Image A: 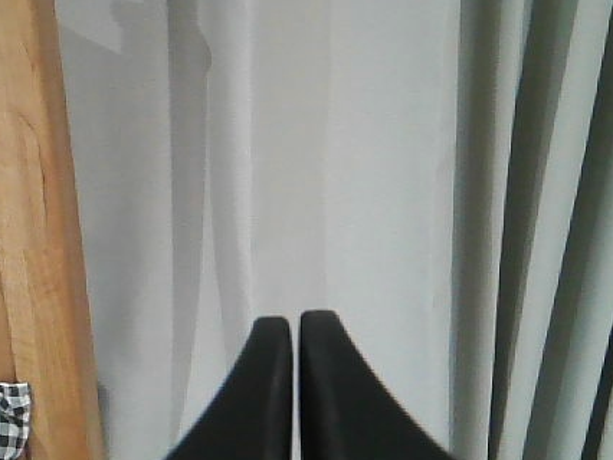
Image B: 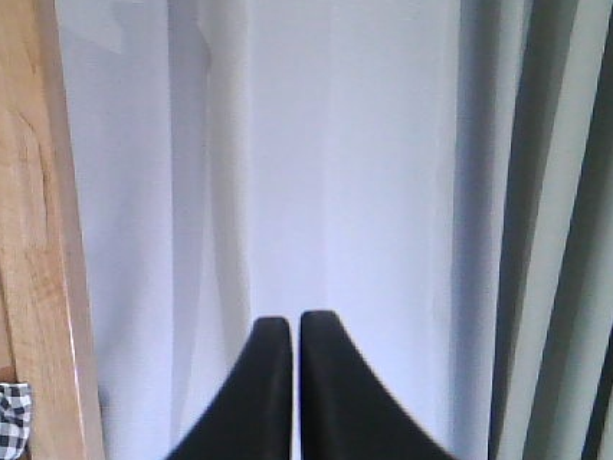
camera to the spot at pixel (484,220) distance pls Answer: about 873 millimeters
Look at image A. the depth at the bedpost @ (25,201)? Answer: about 633 millimeters
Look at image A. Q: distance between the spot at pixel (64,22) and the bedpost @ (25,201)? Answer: about 200 millimeters
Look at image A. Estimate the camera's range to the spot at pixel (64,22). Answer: about 708 millimeters
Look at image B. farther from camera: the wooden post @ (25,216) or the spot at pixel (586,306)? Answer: the spot at pixel (586,306)
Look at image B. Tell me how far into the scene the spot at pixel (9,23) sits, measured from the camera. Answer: about 573 millimeters
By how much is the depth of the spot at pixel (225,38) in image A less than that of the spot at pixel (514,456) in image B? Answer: 349 millimeters
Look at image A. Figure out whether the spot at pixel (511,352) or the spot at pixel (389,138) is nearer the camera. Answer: the spot at pixel (389,138)
